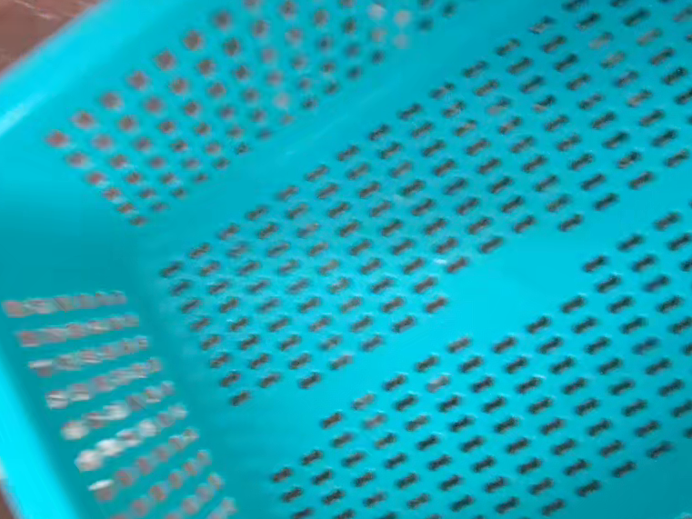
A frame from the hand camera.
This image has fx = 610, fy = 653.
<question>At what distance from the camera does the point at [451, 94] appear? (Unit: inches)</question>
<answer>11.3 inches</answer>
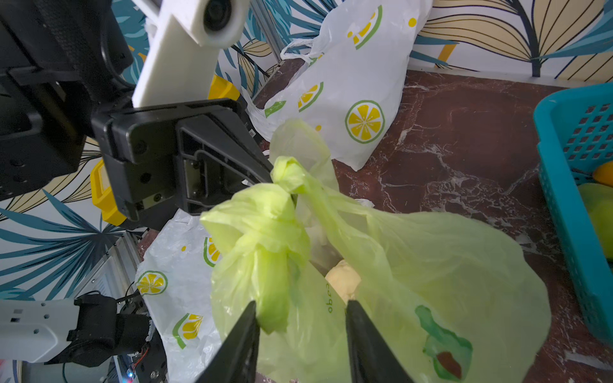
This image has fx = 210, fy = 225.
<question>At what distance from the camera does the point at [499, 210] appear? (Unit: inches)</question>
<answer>11.9 inches</answer>
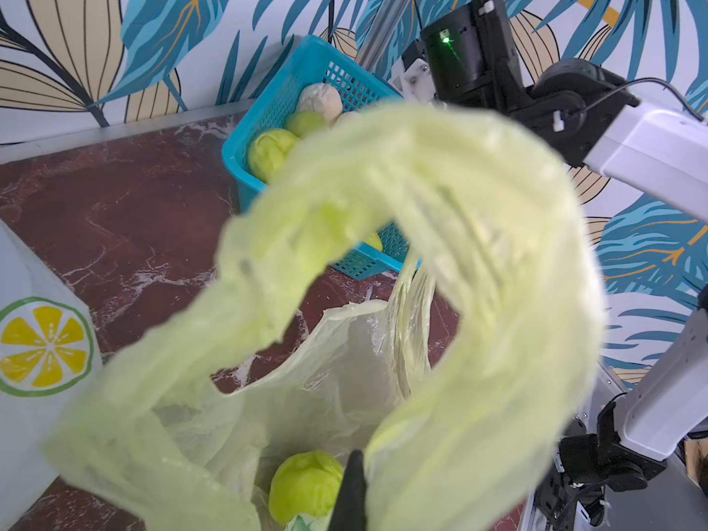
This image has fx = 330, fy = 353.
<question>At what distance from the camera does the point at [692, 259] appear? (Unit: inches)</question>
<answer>22.3 inches</answer>
